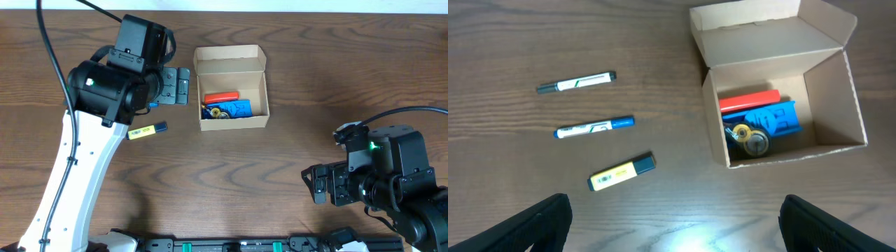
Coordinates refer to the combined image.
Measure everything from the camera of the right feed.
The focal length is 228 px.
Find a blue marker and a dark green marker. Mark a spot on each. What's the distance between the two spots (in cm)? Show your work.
Blue marker: at (593, 126), depth ~ 38.6 cm
Dark green marker: at (577, 82), depth ~ 39.6 cm
Difference across the image ~ 8.3 cm
Depth difference = 39.6 - 38.6 = 1.0 cm
Distance = sqrt(difference across the image**2 + depth difference**2) = sqrt(8.3**2 + 1.0**2) = 8.4 cm
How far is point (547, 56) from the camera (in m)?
0.41
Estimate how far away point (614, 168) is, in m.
0.38
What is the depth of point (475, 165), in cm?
39.4
